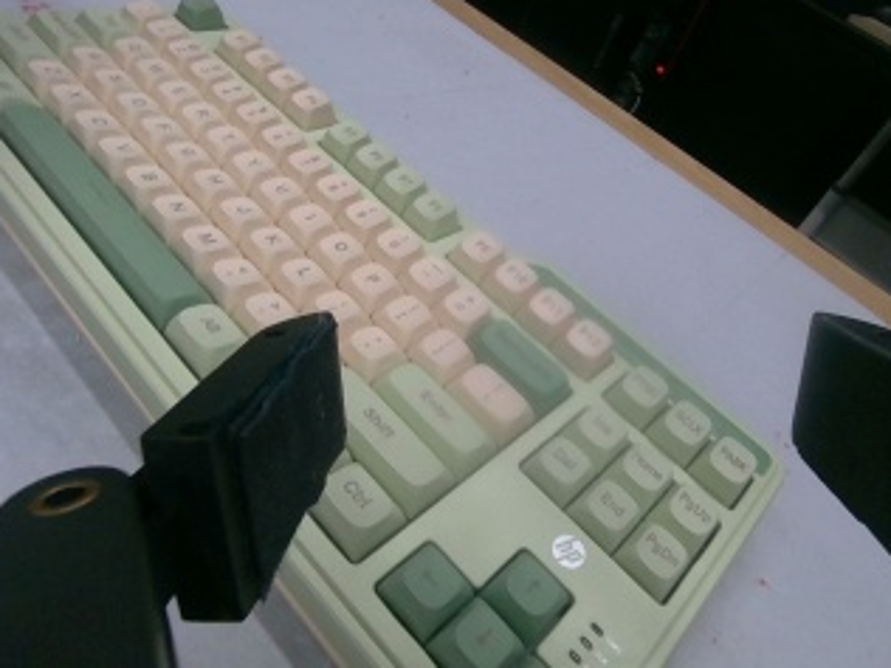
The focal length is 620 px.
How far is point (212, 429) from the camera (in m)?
0.065
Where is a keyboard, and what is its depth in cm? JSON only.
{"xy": [523, 534], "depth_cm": 17.6}
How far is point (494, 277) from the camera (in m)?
0.235
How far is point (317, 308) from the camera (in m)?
0.201
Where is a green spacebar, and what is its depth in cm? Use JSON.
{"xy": [133, 252], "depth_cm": 19.4}
